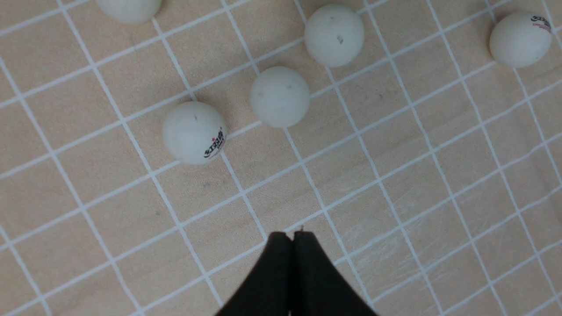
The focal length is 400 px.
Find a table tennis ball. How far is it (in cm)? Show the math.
Pixel: (194, 128)
Opposite edges: (162, 133), (226, 133)
Size in the image = 226 - 162 = 64 px
Physical size ≈ 3.8 cm
Distance from the camera = focal length * physical size / size in the image = 400 * 3.8 / 64 = 23.8 cm
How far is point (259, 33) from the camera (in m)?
0.28
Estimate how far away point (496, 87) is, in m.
0.32
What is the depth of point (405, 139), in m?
0.30
